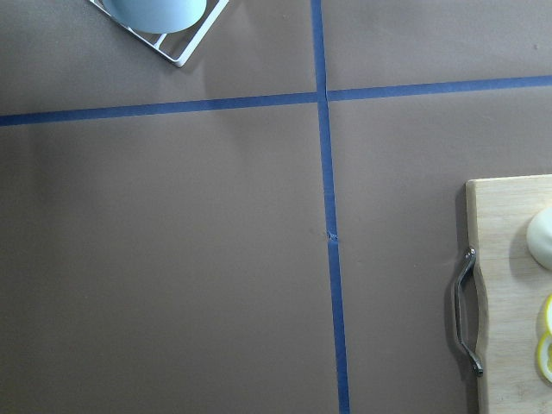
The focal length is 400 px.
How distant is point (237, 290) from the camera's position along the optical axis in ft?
1.247

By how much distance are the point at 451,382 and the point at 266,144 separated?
0.932ft

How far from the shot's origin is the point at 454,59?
37.9 cm

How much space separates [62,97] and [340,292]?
32.3 cm

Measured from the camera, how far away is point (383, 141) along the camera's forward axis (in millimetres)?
379

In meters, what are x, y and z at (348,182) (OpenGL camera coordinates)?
(0.068, 0.025, -0.380)

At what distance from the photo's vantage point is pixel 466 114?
1.242ft

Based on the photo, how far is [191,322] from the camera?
0.380m

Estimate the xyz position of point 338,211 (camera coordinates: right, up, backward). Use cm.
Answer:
(5.9, -0.2, -37.9)

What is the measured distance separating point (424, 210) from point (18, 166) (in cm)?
38.9

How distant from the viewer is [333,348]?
0.379 metres

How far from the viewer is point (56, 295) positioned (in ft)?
1.252

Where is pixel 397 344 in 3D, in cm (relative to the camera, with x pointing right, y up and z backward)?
(11.4, -12.7, -37.8)

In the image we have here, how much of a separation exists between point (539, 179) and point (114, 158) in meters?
0.393

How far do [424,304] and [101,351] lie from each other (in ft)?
1.015

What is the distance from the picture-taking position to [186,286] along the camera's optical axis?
0.381m

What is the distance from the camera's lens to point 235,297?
380 millimetres

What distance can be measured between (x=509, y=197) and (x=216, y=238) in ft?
0.886
